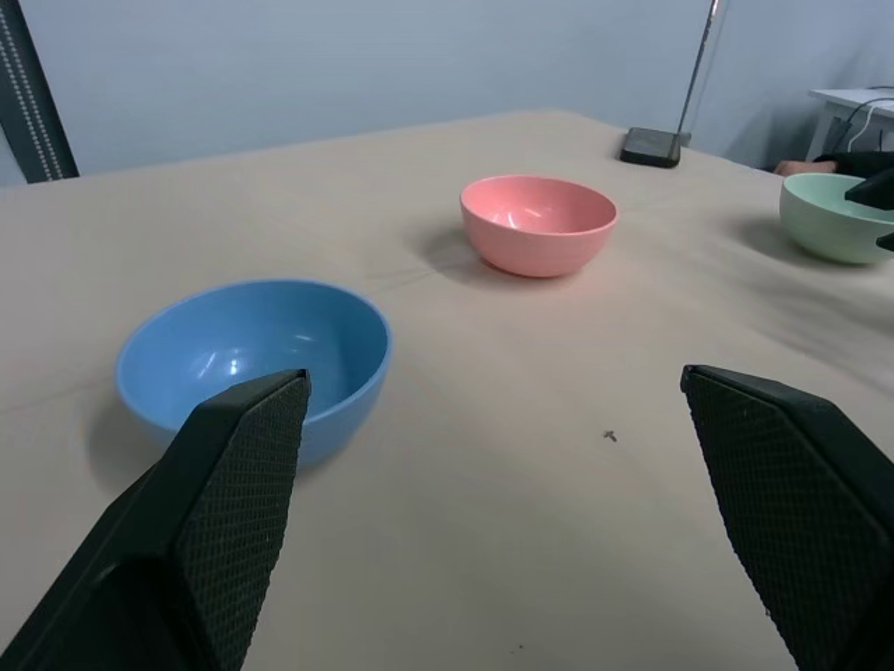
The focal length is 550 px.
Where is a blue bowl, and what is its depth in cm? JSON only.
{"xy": [233, 334], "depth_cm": 32.8}
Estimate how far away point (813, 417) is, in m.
0.073
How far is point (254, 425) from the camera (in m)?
0.077
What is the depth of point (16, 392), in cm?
31.6
